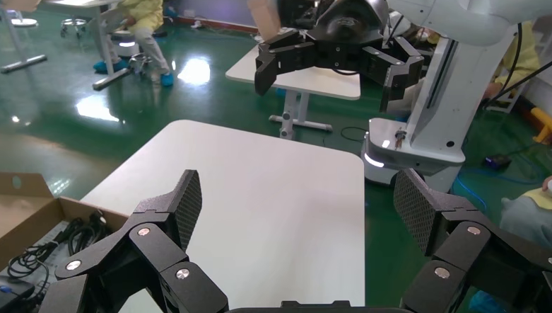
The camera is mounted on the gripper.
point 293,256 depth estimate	588 mm
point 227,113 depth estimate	2710 mm
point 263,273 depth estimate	551 mm
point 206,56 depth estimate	4010 mm
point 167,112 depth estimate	2631 mm
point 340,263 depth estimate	583 mm
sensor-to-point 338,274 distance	563 mm
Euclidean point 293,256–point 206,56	3850 mm
